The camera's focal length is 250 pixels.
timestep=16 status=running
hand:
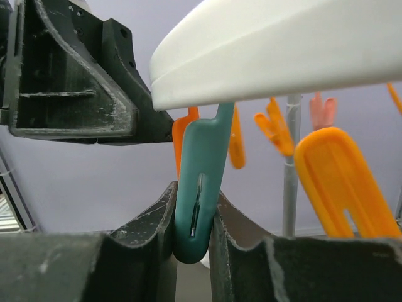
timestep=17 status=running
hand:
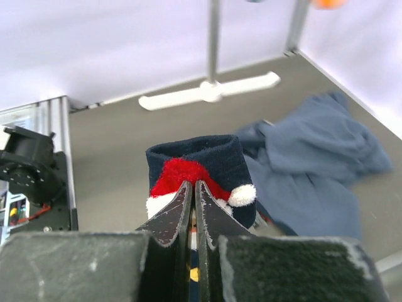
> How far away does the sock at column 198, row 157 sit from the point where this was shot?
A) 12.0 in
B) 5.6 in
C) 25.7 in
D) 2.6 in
B)
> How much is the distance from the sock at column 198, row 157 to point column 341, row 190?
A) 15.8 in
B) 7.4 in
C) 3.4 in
A)
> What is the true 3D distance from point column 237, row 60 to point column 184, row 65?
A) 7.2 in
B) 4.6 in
A)
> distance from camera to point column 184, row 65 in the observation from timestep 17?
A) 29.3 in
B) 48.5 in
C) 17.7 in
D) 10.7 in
A)
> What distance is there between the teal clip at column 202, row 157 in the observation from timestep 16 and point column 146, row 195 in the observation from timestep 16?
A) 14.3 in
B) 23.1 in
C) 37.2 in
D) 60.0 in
B)
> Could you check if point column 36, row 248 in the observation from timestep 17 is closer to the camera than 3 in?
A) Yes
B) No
A)
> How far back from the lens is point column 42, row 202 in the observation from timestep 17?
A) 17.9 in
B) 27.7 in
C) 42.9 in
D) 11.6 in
A)
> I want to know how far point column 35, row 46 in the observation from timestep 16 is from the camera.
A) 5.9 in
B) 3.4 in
A)
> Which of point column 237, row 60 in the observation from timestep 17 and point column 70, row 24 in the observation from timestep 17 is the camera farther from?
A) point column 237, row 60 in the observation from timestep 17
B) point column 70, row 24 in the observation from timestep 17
A)
